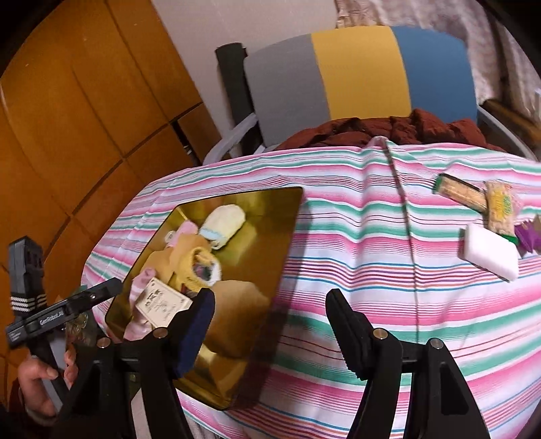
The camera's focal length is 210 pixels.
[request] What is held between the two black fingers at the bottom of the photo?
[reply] Nothing is held between them; the black fingers are open and empty.
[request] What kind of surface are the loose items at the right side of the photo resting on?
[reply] They are resting on a striped fabric cover that looks like a bedspread.
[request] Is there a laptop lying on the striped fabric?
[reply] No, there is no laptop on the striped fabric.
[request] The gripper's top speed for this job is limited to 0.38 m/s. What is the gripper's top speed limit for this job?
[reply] 0.38 m/s
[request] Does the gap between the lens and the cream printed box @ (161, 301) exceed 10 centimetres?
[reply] Yep
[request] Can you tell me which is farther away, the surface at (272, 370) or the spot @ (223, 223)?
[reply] The spot @ (223, 223)
